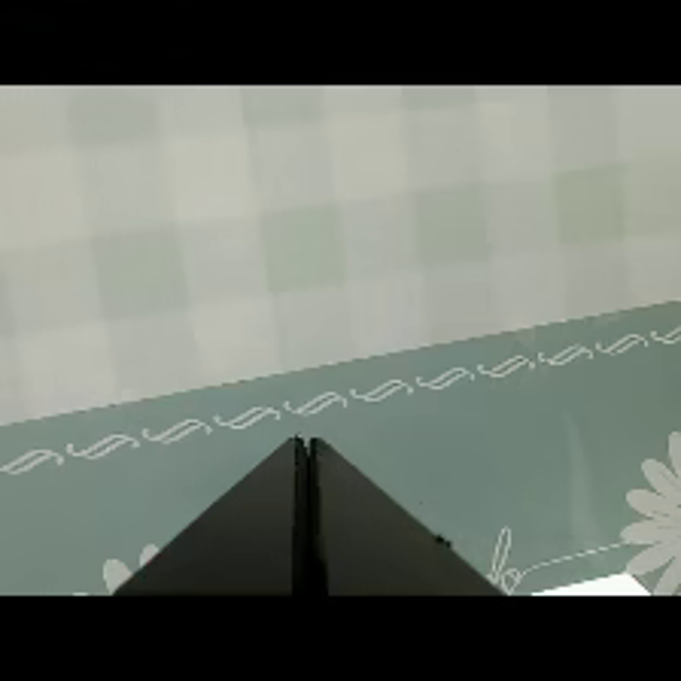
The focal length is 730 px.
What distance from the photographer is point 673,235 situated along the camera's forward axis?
403mm

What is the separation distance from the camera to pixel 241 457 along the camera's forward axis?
363 mm

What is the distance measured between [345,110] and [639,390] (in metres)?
0.226

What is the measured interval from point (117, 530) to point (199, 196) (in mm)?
165

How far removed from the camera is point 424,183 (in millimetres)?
365

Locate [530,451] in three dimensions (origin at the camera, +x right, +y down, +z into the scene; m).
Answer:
(0.117, 0.054, 0.400)

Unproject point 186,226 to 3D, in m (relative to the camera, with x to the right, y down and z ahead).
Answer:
(-0.061, -0.059, 0.341)

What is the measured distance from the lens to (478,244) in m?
0.377

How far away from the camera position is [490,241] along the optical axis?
1.241 feet

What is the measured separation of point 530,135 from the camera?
375 millimetres

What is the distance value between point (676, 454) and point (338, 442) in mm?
203

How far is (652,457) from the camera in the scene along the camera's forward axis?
0.419 m

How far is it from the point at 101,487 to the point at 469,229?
223 mm

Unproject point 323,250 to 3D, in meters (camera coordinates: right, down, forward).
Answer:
(0.003, -0.050, 0.358)

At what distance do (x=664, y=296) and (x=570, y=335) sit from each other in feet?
0.201

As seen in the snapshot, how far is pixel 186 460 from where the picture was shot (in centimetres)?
35.7

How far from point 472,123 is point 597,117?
0.070 m

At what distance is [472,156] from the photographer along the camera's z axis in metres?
0.369
